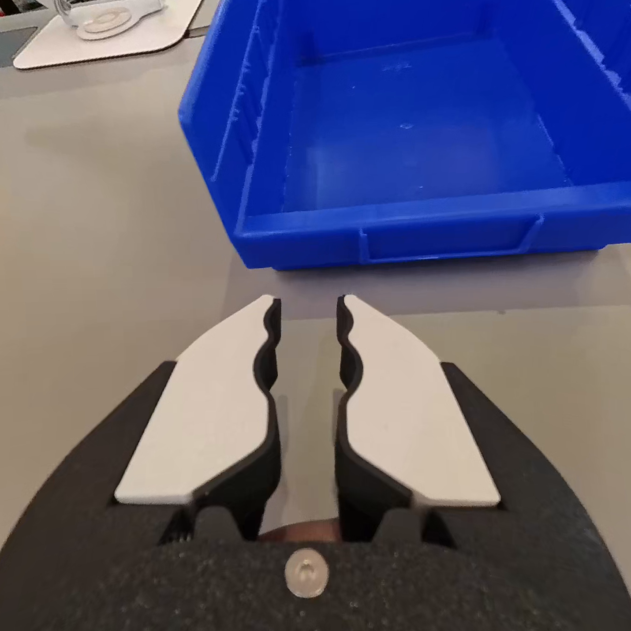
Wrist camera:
delta depth pixel column 513, row 68 vs pixel column 508, row 592, in inches? 9.9 inches
Give the depth of pixel column 83, row 333 relative to the camera. Report lengths in inches. 8.6 inches
camera to pixel column 429, row 476 distance pls
Report lengths in inches. 2.6 inches
camera to pixel column 74, row 482 longer than camera to pixel column 7, row 284? Nope
Find the distance between pixel column 15, row 177 and the camera. Report lengths in inches. 12.6 inches
